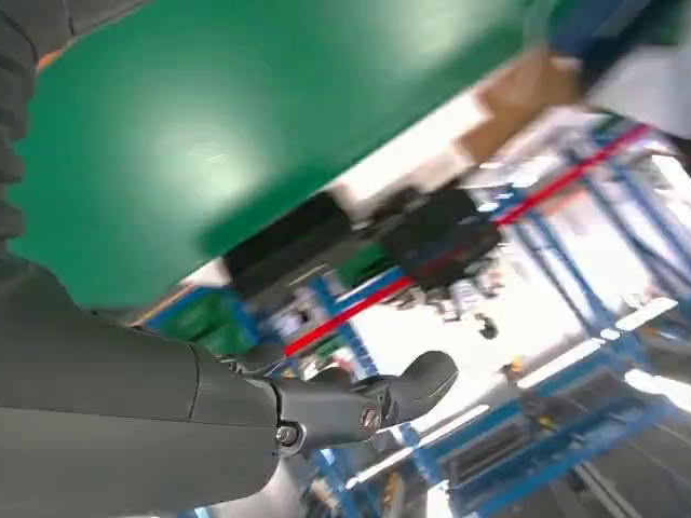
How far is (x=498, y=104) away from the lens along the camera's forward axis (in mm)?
806

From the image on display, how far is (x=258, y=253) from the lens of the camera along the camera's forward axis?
2.728 ft

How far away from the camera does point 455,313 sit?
13.891 feet

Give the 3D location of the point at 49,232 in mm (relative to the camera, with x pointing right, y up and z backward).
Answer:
(-308, 27, -479)

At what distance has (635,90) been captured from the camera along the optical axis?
0.966 metres

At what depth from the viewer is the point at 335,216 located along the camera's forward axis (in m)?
0.830

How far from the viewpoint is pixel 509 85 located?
0.792 m

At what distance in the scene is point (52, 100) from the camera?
1.117 feet

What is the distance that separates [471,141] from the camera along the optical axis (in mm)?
843

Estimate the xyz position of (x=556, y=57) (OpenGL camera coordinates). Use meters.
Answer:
(0.350, 0.335, -0.775)

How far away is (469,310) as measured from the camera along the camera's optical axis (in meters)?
4.170
